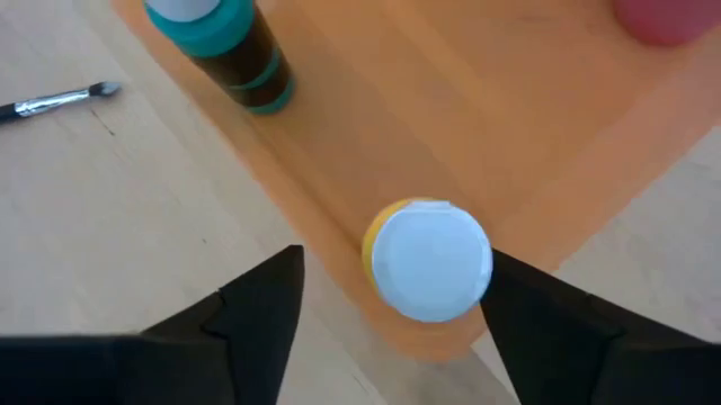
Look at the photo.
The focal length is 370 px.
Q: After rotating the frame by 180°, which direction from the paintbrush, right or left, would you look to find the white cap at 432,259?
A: left
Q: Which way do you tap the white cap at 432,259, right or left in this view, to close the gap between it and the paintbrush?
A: left
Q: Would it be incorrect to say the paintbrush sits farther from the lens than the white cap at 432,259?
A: no
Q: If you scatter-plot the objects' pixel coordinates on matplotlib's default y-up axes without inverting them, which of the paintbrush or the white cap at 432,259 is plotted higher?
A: the white cap
